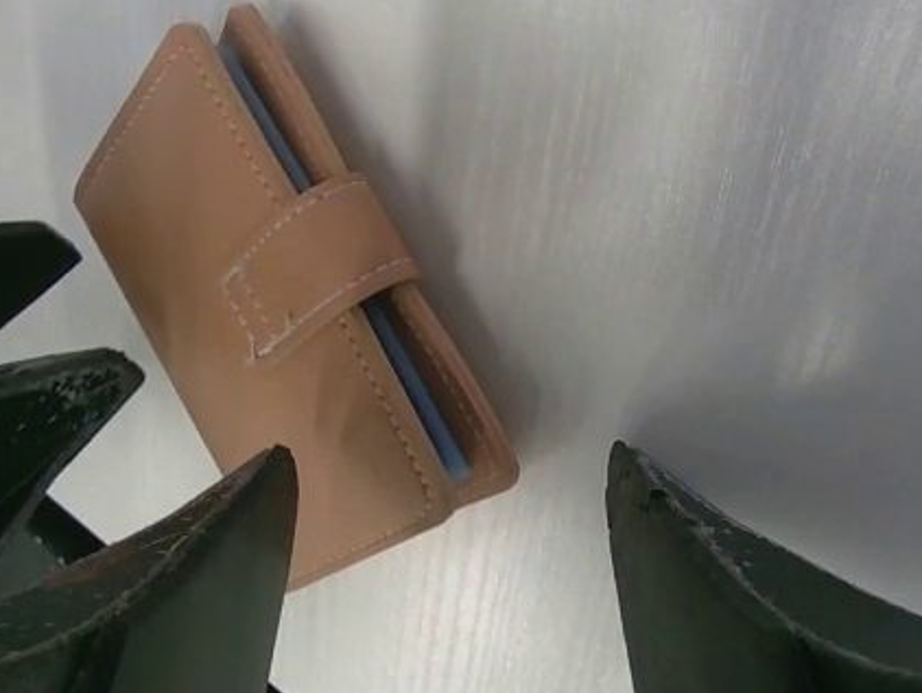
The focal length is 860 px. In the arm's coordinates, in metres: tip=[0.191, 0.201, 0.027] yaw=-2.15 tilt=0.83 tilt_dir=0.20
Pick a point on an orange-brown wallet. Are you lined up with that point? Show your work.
Orange-brown wallet: pixel (247, 272)
Going straight down, the gripper lands at: (469, 457)
Error right in the picture: about -0.046 m
Error up in the picture: about 0.028 m
Picture right, in the arm's axes = (cos(yaw), sin(yaw)) = (cos(-2.15), sin(-2.15)) = (-0.547, -0.837)
Picture up, in the arm's axes = (-sin(yaw), cos(yaw)) = (0.837, -0.547)
Move = error right * picture right + error up * picture up = -0.046 * (-0.547, -0.837) + 0.028 * (0.837, -0.547) = (0.049, 0.023) m
Target = tip + move = (0.191, 0.201) + (0.049, 0.023) = (0.240, 0.224) m
Length of the move = sqrt(0.049^2 + 0.023^2) = 0.054 m
Lined up (within 0.02 m)? 0.054 >= 0.02, so no
